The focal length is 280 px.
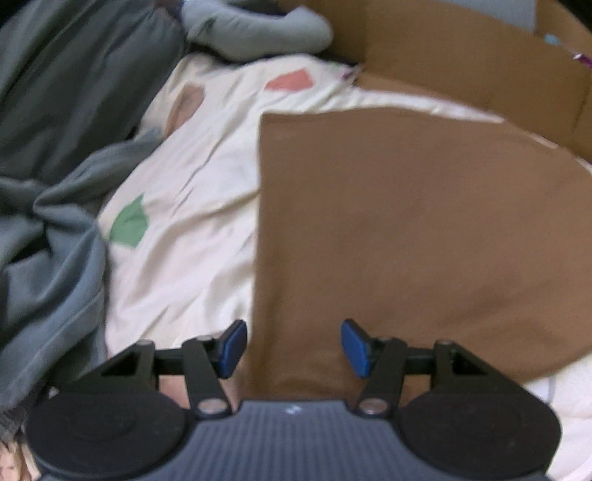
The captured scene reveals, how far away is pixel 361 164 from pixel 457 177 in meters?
0.112

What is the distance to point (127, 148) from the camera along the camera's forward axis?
286mm

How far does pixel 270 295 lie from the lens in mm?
196

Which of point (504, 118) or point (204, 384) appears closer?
point (204, 384)

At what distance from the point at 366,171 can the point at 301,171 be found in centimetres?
6.6

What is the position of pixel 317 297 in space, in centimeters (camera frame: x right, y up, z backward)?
(1.8, -2.7, -19.2)

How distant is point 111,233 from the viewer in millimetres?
237

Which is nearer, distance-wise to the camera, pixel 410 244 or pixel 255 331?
pixel 255 331

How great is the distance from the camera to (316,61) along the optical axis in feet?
1.205

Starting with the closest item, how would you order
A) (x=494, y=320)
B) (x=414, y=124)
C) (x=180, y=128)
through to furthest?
(x=494, y=320)
(x=414, y=124)
(x=180, y=128)

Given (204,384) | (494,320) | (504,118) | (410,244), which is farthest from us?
(504,118)

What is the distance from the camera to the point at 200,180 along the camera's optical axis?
0.886 feet

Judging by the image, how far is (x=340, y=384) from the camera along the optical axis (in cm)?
15.6

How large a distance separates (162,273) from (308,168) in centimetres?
17.2

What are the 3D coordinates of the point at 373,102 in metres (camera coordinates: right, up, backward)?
(0.126, 0.243, -0.356)

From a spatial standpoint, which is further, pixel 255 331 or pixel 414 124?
pixel 414 124

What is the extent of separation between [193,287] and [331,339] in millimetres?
117

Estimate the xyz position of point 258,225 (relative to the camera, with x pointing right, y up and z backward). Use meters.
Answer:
(-0.028, 0.030, -0.230)

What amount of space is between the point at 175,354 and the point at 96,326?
162 millimetres

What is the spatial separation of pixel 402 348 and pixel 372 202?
0.567ft

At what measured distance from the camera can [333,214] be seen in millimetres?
234

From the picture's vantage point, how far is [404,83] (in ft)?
1.573

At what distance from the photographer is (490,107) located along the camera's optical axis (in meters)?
0.393
